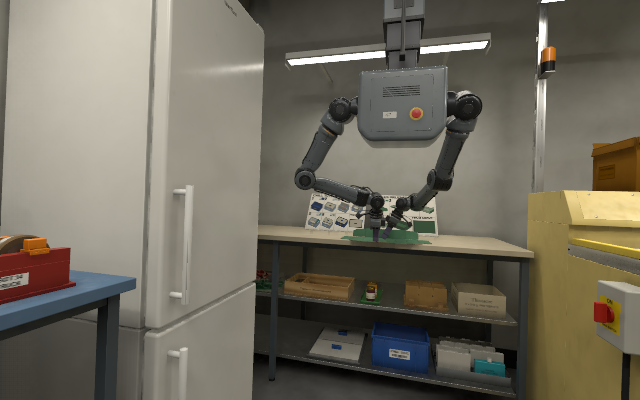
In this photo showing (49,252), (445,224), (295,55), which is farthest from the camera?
(445,224)

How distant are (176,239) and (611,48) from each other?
2.70 metres

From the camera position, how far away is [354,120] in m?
2.33

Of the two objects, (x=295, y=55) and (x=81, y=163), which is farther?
(x=295, y=55)

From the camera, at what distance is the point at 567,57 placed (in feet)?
6.49

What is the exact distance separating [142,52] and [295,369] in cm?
185.8

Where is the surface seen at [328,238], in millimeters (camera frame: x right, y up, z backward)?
(47, -214, -1692)

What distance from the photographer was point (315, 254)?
7.843ft

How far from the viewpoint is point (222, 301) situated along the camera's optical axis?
115.5cm

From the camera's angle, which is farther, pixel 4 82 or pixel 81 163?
pixel 4 82

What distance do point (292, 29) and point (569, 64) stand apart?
1973 mm

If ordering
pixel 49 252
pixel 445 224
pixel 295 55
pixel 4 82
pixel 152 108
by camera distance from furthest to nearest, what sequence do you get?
pixel 445 224 → pixel 295 55 → pixel 4 82 → pixel 152 108 → pixel 49 252

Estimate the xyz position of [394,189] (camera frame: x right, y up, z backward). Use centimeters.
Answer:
(54.9, 7.7, -224.4)

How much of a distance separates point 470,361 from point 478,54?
6.418ft

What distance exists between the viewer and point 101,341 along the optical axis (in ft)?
2.36

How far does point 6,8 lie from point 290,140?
1662mm

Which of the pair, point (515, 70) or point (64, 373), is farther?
point (515, 70)

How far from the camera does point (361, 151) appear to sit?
231.1cm

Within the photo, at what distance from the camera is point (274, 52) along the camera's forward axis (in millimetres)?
2510

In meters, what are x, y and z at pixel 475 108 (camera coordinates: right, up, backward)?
(0.584, 0.344, -1.143)

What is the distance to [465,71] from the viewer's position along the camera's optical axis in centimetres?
213.3

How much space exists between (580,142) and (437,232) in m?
1.07

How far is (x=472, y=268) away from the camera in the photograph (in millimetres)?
2100
